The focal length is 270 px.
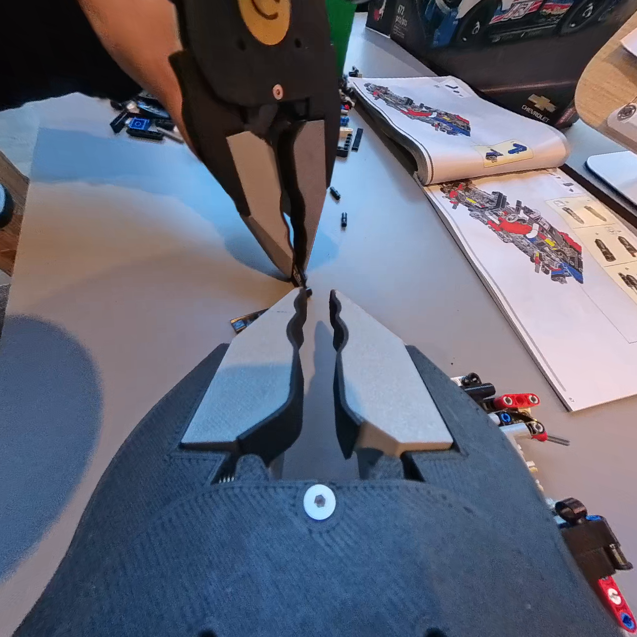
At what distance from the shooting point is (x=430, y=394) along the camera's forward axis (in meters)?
0.076

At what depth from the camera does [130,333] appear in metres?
0.191

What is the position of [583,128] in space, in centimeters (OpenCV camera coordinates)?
(39.7, -28.4, 40.0)

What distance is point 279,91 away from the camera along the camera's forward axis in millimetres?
138

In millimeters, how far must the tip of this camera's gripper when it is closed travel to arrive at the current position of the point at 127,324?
145

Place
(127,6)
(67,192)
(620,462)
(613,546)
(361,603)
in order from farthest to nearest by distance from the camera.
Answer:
(67,192) > (620,462) > (127,6) > (613,546) > (361,603)

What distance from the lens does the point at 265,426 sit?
67mm

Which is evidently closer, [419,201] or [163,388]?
[163,388]

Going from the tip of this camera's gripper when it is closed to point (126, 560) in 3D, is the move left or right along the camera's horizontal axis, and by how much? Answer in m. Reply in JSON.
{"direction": "left", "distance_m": 0.030}

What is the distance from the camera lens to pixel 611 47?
0.270 meters

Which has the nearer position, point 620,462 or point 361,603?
point 361,603

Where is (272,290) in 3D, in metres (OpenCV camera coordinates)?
(-0.038, -0.023, 0.218)

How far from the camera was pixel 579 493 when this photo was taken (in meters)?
0.160

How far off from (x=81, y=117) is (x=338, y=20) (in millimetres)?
351

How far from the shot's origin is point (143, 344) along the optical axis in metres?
0.188

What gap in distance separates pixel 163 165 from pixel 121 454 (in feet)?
1.060

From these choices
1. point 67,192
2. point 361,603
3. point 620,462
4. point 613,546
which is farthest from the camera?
point 67,192

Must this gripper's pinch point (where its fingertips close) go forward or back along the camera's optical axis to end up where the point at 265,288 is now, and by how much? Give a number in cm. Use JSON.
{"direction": "forward", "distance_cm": 6.6}

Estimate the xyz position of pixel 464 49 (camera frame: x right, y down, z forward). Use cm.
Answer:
(23.7, -43.6, 43.4)

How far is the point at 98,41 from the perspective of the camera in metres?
0.153

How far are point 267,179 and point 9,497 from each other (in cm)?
22.1

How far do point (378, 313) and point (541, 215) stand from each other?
22.3cm

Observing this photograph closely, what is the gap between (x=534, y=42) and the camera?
36.2cm

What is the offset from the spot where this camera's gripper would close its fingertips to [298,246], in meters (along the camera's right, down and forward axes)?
(-0.015, -0.041, 0.051)

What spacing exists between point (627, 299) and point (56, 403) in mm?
444

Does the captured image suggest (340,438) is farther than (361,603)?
Yes

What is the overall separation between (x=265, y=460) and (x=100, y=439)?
0.478 ft
